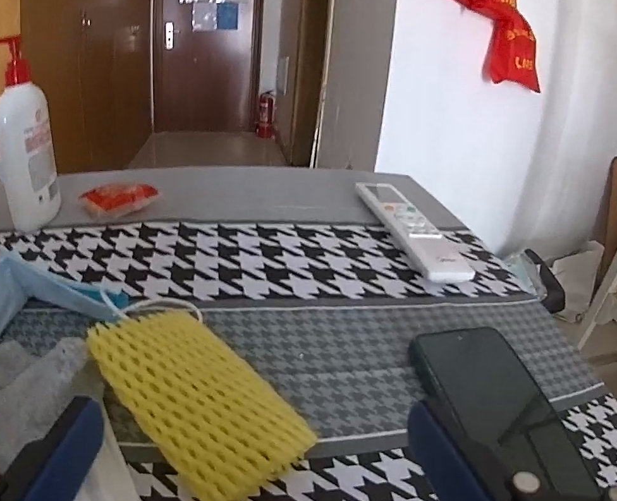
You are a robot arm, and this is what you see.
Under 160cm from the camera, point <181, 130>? No
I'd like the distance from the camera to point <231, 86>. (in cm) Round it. 348
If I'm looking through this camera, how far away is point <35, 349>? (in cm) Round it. 19
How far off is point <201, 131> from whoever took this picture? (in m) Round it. 3.62
